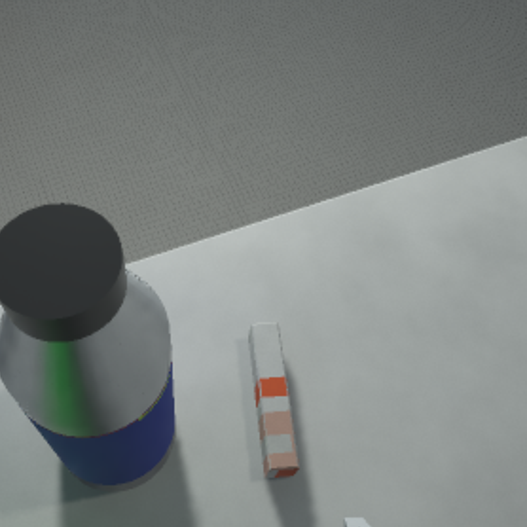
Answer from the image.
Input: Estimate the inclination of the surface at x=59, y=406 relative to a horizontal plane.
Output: 69°
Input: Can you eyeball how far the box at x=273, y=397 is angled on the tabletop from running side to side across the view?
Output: 83°
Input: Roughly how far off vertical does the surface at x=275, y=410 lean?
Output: 90°
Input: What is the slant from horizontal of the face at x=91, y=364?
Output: 69°
